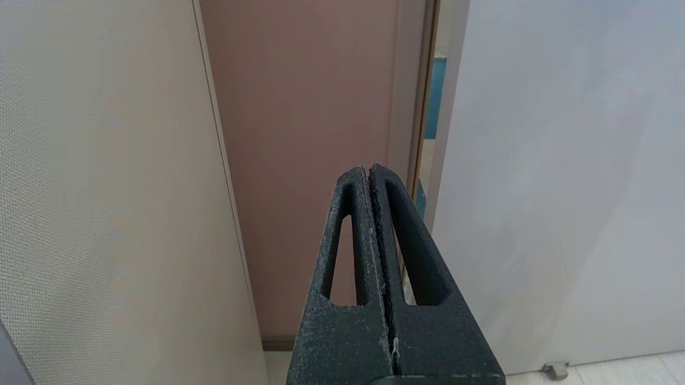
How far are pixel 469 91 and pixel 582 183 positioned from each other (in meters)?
0.218

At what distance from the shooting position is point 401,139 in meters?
0.633

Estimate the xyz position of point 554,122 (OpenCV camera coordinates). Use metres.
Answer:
(0.257, -0.084, 0.504)

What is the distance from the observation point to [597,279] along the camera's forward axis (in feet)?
2.180

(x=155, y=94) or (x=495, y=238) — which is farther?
(x=495, y=238)

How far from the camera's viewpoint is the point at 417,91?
585mm

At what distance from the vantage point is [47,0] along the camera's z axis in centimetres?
22.8

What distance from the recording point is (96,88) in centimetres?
27.3

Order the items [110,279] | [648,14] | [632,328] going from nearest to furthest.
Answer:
1. [110,279]
2. [648,14]
3. [632,328]

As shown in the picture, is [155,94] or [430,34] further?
[430,34]

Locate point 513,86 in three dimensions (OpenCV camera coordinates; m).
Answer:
(0.195, -0.121, 0.477)

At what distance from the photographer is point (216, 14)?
1.714ft

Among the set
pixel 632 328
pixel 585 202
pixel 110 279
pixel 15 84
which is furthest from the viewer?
pixel 632 328

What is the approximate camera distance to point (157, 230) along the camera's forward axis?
353mm

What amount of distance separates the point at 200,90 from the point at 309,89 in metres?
0.162

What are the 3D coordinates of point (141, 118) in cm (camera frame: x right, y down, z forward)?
(-16.4, -6.1, 33.0)

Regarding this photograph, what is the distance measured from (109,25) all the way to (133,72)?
0.040m

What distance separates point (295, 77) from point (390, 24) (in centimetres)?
14.5

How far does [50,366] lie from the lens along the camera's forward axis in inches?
8.80

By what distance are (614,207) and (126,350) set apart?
2.038ft

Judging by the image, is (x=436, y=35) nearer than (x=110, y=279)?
No

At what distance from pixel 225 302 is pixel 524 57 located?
479 mm

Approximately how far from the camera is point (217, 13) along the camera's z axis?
0.522m
